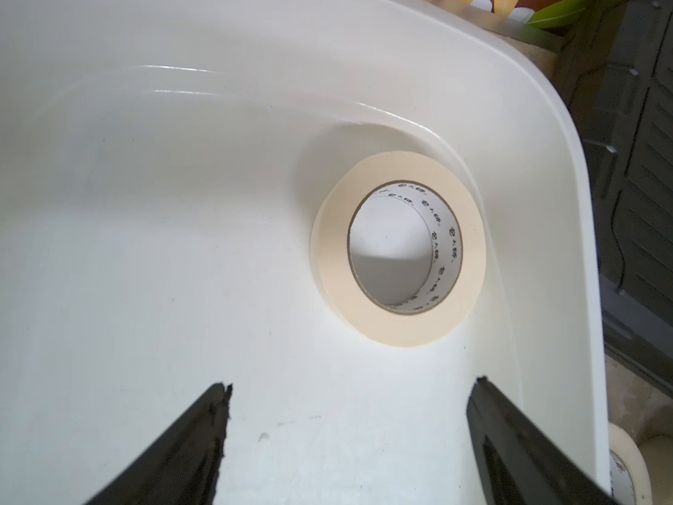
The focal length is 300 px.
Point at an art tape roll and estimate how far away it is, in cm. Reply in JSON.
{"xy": [405, 178], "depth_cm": 20.0}
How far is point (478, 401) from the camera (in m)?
0.094
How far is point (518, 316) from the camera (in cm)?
19.8
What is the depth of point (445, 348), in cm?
23.1
